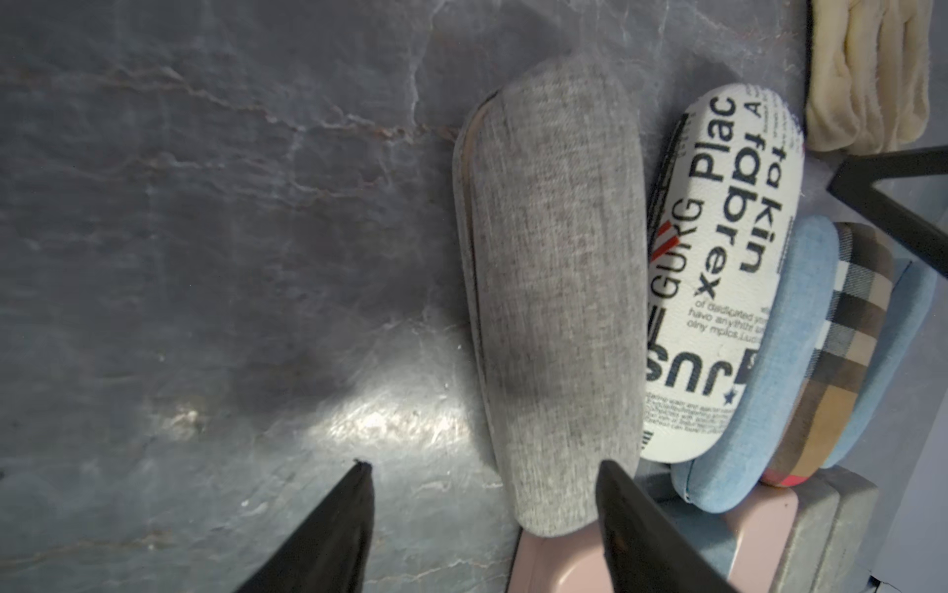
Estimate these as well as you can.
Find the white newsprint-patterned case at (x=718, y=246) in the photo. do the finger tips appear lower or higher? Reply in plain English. The finger tips are lower in the photo.
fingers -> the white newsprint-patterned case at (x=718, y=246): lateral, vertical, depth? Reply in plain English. 95 millimetres to the right, 44 millimetres up and 62 millimetres forward to reach the white newsprint-patterned case.
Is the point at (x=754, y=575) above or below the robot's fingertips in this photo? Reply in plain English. The point at (x=754, y=575) appears below the robot's fingertips in the photo.
